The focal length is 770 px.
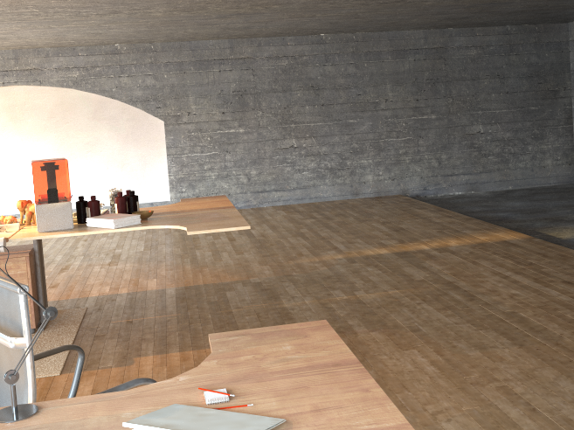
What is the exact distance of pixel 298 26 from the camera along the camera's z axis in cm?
1011

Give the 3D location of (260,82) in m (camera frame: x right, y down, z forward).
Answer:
(-0.39, -1.97, 11.37)

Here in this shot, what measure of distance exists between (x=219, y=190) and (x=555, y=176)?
5.40 metres

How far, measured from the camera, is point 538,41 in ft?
39.3

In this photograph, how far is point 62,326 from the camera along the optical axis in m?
5.58

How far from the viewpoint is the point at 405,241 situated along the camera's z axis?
7871 millimetres

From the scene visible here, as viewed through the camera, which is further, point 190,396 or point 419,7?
point 419,7

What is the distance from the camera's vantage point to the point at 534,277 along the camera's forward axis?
19.5 ft

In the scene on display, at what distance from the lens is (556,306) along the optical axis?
16.7ft

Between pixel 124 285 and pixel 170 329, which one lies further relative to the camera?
pixel 124 285

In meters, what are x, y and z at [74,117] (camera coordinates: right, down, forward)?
(-3.10, -1.43, 11.34)

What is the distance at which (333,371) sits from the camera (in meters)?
2.02

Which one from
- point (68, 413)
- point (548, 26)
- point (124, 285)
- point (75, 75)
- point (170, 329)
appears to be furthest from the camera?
point (548, 26)

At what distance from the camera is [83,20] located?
821cm

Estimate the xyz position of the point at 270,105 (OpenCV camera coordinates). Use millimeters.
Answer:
(-247, -1637, 11436)

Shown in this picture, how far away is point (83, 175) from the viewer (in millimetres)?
11462

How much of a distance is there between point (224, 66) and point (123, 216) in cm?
653

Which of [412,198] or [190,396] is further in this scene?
[412,198]

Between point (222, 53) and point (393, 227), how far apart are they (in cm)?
411

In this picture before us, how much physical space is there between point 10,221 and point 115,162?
6.13 m

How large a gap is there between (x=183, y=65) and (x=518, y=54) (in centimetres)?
526

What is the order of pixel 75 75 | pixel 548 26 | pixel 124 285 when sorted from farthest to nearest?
pixel 548 26 → pixel 75 75 → pixel 124 285

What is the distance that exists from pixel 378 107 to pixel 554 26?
3.19 m
